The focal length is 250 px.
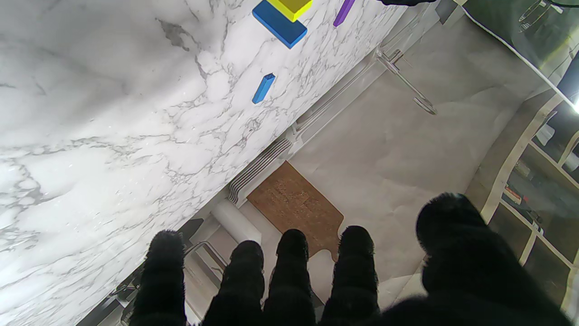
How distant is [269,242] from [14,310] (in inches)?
20.94

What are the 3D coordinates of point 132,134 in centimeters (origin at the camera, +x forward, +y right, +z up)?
(19.6, -12.1, 2.5)

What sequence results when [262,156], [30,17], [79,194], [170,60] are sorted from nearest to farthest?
1. [30,17]
2. [170,60]
3. [79,194]
4. [262,156]

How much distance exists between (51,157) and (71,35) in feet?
0.275

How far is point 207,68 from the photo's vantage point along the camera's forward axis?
209mm

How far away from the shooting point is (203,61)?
0.648ft

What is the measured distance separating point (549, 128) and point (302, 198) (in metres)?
0.863

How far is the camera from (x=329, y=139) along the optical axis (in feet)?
2.638

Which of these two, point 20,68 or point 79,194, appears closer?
point 20,68

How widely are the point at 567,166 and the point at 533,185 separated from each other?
0.493ft

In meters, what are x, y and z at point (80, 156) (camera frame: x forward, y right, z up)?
(0.170, -0.142, 0.006)

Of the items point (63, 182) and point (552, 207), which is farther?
point (552, 207)

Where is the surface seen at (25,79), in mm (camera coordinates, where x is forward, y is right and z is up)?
(108, -115, 38)

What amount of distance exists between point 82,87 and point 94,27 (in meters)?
0.035

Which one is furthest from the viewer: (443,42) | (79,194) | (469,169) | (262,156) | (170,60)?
(443,42)

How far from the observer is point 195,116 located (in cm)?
25.3

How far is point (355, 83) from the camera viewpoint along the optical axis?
2.647ft

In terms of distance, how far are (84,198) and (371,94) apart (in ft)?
2.744

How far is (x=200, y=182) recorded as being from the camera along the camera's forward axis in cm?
44.3

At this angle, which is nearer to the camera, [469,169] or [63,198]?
[63,198]

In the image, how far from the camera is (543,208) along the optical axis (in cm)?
74.8

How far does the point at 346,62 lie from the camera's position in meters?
0.629

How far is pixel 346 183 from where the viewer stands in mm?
777
